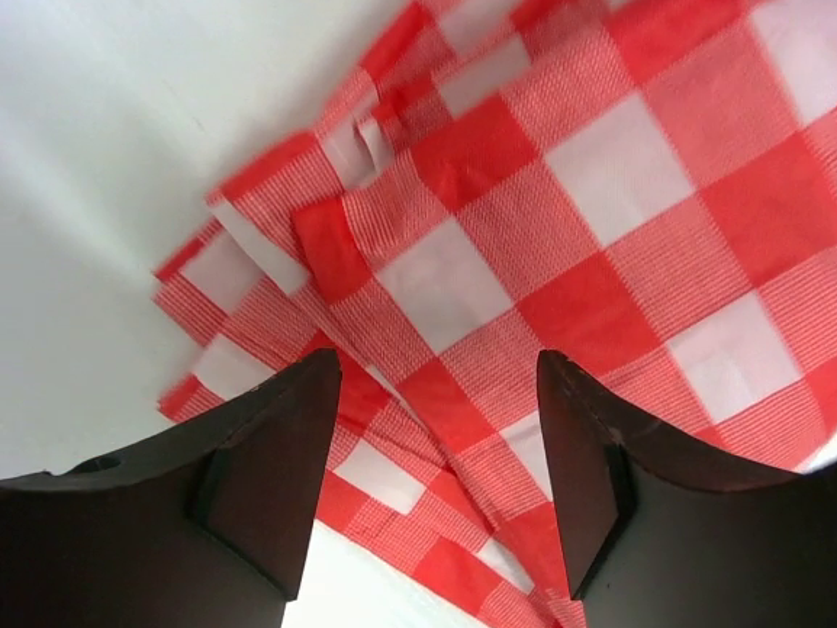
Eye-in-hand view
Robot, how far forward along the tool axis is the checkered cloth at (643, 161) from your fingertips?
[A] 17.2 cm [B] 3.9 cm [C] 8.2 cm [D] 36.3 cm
[B]
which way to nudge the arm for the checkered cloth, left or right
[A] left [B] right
[B]
